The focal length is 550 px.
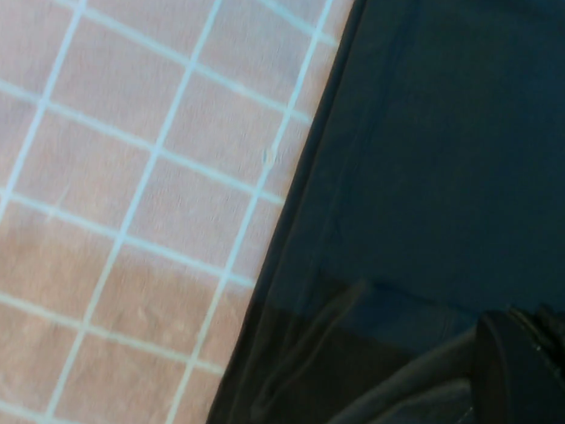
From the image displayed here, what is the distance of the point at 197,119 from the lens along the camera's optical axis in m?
0.246

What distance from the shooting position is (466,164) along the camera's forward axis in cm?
26.5

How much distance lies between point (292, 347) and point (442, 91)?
14.2cm

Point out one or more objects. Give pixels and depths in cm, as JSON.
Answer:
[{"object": "shirt", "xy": [502, 162], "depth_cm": 26.8}, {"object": "tablecloth", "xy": [79, 203], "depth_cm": 23.8}]

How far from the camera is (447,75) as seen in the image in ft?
0.866

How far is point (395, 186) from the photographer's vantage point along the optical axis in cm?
25.9

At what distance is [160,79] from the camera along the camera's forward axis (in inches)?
9.56

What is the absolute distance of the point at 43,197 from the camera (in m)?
0.235

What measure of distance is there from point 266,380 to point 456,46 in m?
0.183

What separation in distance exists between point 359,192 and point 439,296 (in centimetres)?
6.4

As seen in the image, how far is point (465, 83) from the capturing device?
0.265 metres

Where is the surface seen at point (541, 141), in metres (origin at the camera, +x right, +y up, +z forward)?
(0.132, 0.036, 0.272)

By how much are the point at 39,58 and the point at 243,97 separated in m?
0.085

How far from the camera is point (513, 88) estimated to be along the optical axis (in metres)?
0.270

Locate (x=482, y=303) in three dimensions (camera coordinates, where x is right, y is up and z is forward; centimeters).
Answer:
(9.9, -4.5, 26.5)
